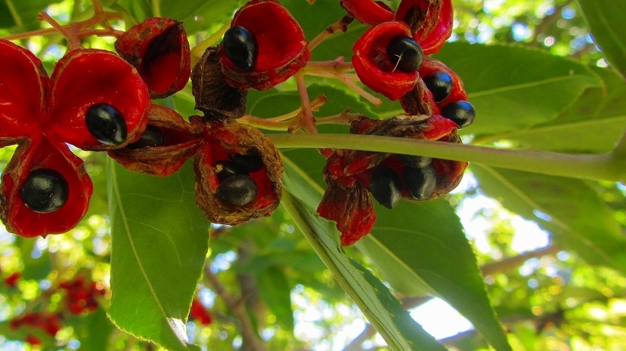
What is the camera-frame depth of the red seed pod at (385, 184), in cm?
6.0
